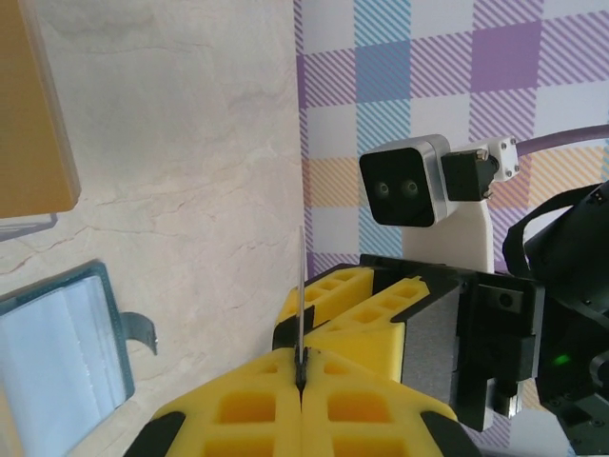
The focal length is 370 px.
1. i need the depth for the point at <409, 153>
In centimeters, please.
about 17.0 centimeters
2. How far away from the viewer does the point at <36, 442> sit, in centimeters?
about 20.3 centimeters
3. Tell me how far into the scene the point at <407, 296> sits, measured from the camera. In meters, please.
about 0.157 meters
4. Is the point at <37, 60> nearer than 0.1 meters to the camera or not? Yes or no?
no
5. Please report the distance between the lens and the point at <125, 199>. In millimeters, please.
about 269 millimeters
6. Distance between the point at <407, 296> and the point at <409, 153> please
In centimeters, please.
about 6.4 centimeters
